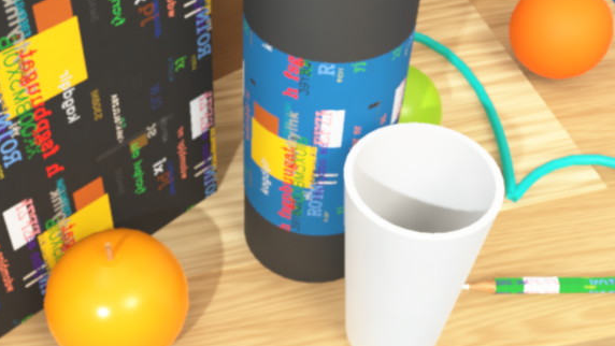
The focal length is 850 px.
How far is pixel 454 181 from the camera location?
38.7 cm

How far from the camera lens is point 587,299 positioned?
45.8 cm

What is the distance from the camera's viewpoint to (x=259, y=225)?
439mm

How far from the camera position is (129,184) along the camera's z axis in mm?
429

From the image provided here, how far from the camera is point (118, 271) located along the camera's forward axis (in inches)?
14.90

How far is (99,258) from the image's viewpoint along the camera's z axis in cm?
38.2

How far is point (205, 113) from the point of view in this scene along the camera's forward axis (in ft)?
1.458

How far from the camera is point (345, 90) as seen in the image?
357 mm
